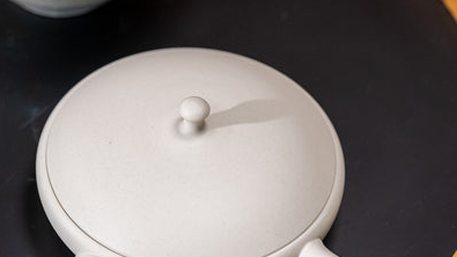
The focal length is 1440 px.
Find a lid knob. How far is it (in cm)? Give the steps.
Position in the image: (193, 115)
Opposite edges: (185, 136), (199, 97)
Size in the image = √((199 − 185)² + (136 − 97)²) = 41 px
Actual size ≈ 1.5 cm
Depth = focal length × actual size ÷ size in the image = 1440 × 1.5 ÷ 41 = 52.7 cm
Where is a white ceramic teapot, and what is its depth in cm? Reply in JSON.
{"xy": [204, 188], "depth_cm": 55.2}
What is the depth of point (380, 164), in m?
0.63
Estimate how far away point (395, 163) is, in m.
0.63
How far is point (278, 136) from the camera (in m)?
0.57
